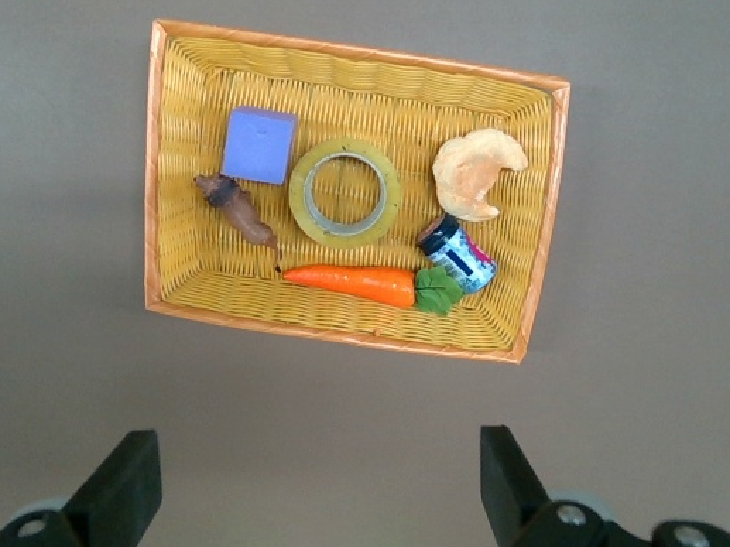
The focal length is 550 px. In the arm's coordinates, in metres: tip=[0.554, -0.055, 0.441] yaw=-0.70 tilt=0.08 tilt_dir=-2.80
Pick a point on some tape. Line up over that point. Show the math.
Tape: at (340, 235)
Going straight down, the gripper lands at: (359, 219)
Gap right in the picture ≈ -0.018 m
Gap up in the picture ≈ -0.014 m
Picture right, in the arm's axes = (cos(yaw), sin(yaw)) = (cos(-0.70), sin(-0.70)) = (0.765, -0.644)
Picture up, in the arm's axes = (-sin(yaw), cos(yaw)) = (0.644, 0.765)
Move = gap right * picture right + gap up * picture up = -0.018 * (0.765, -0.644) + (-0.014) * (0.644, 0.765) = (-0.023, 0.001) m
New position = tip + move = (0.554, -0.055) + (-0.023, 0.001) = (0.531, -0.054) m
Length of the move = sqrt((-0.023)^2 + 0.001^2) = 0.023 m
Lined up to begin with (within 0.02 m)? 0.023 >= 0.02, so no
